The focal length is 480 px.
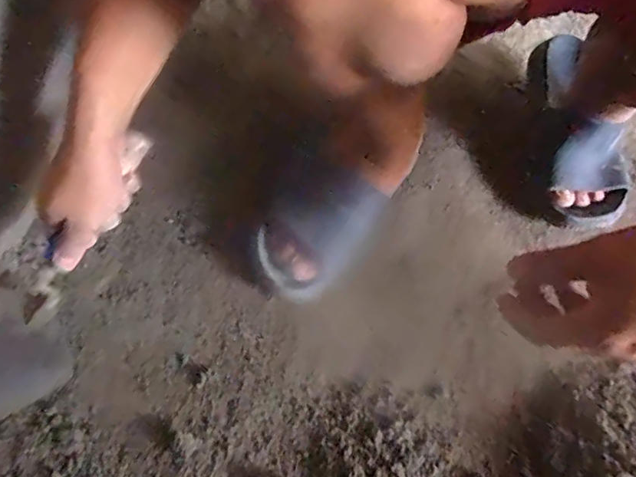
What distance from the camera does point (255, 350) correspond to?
1.701 feet

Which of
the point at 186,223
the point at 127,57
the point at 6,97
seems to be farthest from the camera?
the point at 186,223

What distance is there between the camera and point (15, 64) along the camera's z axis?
42.5cm

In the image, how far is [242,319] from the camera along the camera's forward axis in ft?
1.743

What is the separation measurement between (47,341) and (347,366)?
12.22 inches

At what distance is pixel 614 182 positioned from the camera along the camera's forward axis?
24.35 inches

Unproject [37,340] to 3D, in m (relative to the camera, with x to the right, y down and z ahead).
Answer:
(-0.285, 0.103, 0.475)

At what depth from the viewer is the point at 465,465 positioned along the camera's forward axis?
1.589 feet

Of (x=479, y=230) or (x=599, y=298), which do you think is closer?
(x=599, y=298)

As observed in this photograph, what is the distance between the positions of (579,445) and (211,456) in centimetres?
34.9

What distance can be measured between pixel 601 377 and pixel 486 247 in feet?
0.582

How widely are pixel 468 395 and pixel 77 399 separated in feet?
1.297

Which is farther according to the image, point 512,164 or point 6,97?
point 512,164

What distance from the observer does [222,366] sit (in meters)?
0.508

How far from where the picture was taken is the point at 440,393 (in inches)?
20.38

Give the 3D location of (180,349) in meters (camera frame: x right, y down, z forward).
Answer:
(-0.147, 0.118, 0.512)

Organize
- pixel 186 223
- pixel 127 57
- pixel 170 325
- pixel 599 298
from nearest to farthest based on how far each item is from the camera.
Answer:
1. pixel 599 298
2. pixel 127 57
3. pixel 170 325
4. pixel 186 223

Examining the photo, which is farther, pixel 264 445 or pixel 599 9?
pixel 599 9

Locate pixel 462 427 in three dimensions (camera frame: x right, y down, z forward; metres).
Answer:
(0.142, 0.187, 0.501)

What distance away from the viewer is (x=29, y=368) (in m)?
0.466

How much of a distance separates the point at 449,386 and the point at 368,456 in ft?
0.373

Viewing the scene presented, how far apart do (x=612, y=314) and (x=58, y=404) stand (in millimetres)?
476

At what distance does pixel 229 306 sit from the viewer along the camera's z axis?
0.536m
